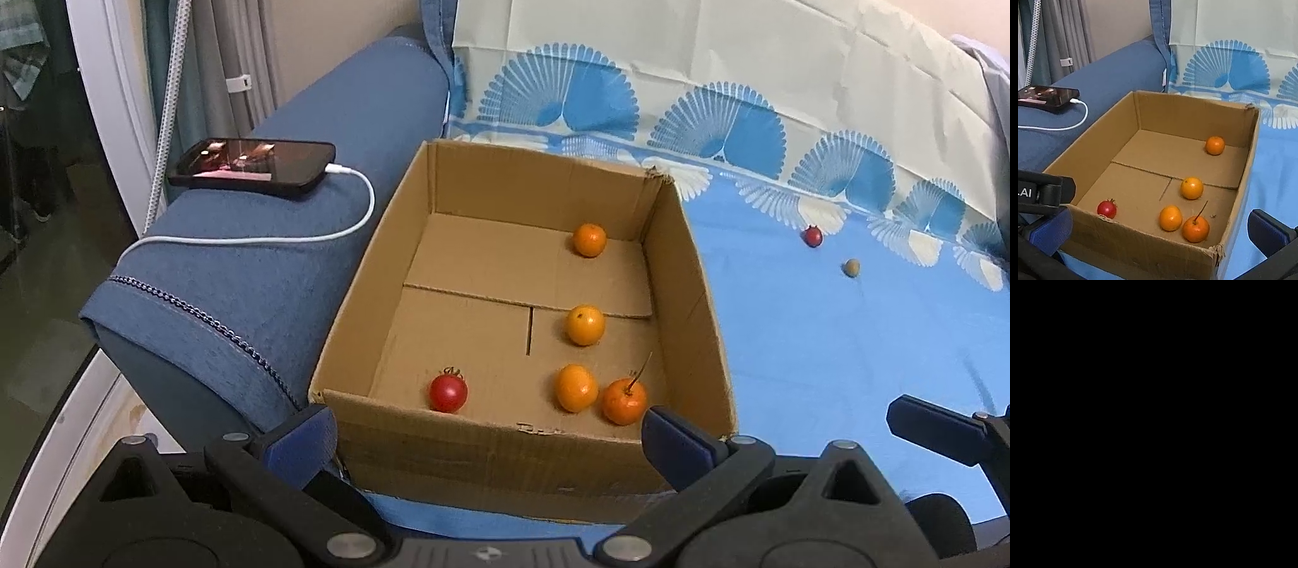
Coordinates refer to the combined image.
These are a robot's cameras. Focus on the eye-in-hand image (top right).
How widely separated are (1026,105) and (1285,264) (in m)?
0.54

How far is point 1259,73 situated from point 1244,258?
21.57 inches

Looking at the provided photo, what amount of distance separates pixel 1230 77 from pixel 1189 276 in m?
0.63

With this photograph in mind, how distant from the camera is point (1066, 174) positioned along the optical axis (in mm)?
426

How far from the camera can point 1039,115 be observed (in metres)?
0.47

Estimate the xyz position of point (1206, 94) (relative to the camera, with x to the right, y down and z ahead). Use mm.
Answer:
(150, -141, 822)

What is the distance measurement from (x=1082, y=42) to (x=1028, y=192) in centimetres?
113.2

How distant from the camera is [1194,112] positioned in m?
0.56

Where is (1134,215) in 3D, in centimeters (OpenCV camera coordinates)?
(-3.9, 12.3, 43.4)

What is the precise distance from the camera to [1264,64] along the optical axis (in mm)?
717

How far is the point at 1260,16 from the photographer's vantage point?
675mm

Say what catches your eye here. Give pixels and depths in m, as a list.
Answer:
- phone (1043, 96): 0.513 m
- open cardboard box (1148, 251): 0.295 m

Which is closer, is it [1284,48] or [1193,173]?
[1193,173]

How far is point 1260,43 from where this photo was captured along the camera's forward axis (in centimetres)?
70.4

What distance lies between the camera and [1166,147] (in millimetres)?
578

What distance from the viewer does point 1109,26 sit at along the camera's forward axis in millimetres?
1114

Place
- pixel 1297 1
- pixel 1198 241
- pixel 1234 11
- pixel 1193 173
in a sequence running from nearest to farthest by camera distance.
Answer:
pixel 1198 241 < pixel 1193 173 < pixel 1297 1 < pixel 1234 11

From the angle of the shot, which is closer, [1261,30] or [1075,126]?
[1075,126]
